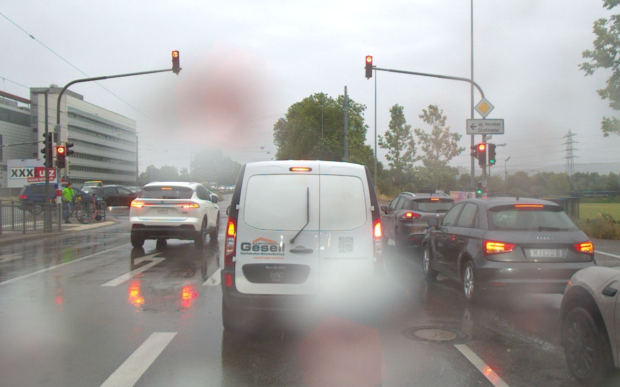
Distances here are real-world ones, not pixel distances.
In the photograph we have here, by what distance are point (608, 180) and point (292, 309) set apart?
1996cm

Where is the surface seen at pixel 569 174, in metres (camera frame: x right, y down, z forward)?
(10.14, -0.70, 22.15)

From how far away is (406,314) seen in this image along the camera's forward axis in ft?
18.7

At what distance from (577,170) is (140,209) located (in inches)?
655

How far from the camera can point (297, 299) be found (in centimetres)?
573

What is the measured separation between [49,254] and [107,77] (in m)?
7.30

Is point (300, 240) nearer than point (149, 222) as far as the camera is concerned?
Yes

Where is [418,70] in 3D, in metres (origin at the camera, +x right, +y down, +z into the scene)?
(4.43, -4.79, 23.26)

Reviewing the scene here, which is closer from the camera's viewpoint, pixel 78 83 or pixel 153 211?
pixel 153 211

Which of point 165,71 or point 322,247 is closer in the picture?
point 322,247

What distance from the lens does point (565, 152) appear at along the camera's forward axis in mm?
22298

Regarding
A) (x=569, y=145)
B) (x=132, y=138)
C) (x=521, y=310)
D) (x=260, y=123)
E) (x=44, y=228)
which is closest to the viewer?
(x=260, y=123)

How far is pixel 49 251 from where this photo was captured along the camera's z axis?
19.4m

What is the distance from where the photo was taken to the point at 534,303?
7.19 metres

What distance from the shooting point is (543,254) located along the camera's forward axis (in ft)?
23.9

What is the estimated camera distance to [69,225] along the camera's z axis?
22.7 metres

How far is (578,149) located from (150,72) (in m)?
17.1

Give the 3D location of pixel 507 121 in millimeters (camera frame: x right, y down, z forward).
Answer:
(7983, -2784, 22942)

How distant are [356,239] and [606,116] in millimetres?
15204

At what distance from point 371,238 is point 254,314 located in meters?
1.38

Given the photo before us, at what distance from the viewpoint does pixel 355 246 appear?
582 cm

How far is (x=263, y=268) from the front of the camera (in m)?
5.75

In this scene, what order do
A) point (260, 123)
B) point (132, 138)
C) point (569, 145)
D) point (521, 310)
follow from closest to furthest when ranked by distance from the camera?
point (260, 123)
point (521, 310)
point (132, 138)
point (569, 145)
